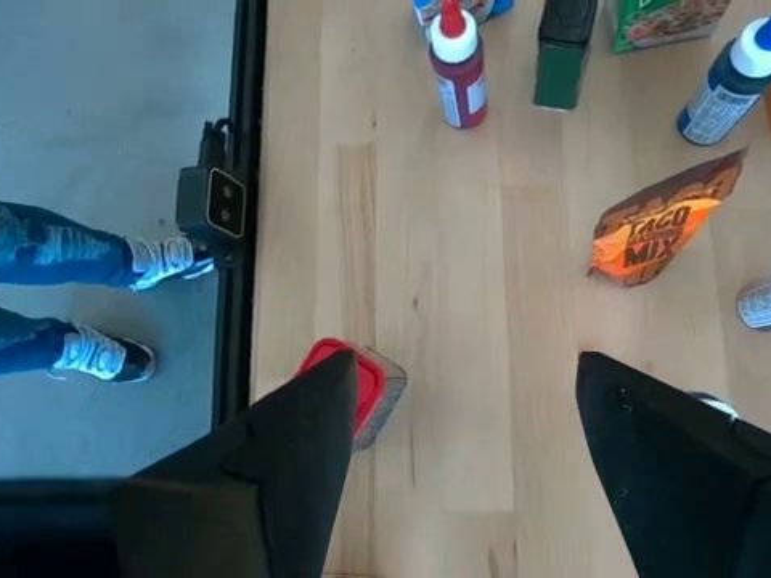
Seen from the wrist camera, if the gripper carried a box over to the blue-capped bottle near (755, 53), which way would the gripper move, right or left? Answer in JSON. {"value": "right"}
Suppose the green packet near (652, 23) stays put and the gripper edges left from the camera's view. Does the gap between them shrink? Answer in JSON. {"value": "no"}
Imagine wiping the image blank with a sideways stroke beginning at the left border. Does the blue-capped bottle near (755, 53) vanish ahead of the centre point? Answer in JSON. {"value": "no"}
